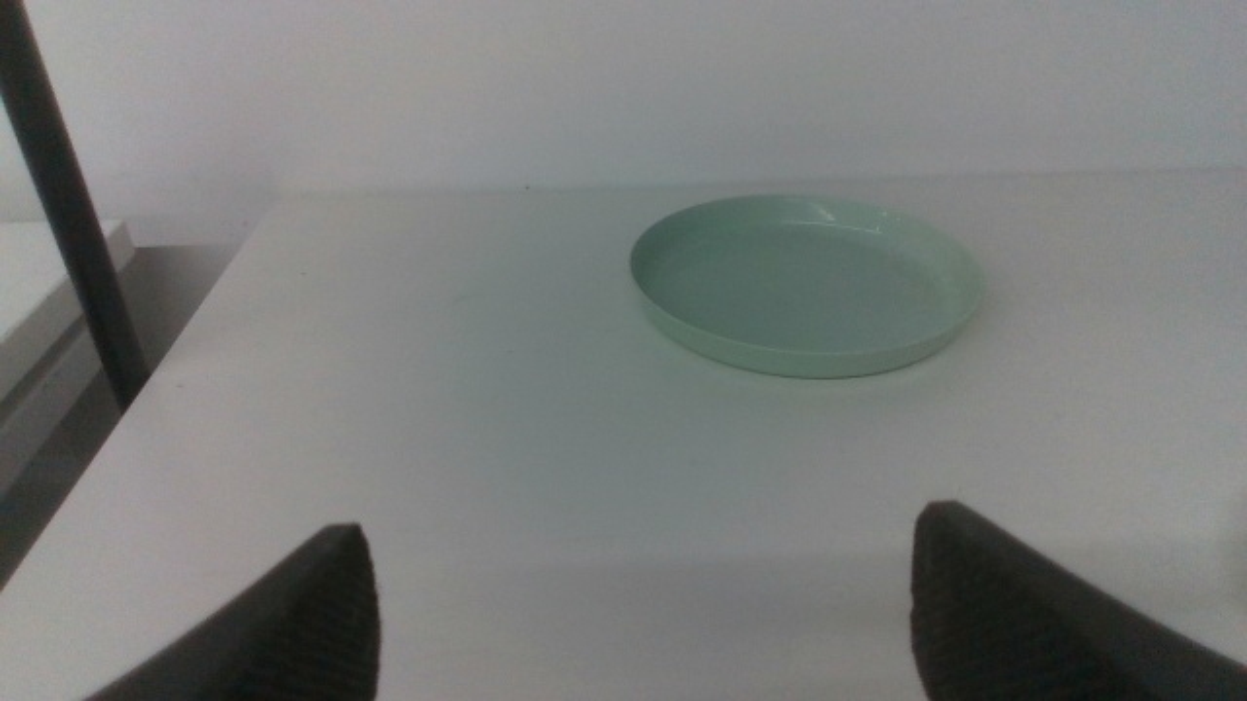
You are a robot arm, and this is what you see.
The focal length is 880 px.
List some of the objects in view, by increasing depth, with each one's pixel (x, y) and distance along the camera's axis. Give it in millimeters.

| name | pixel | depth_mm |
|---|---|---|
| black pole | [41, 135] | 366 |
| green plate | [817, 287] | 498 |

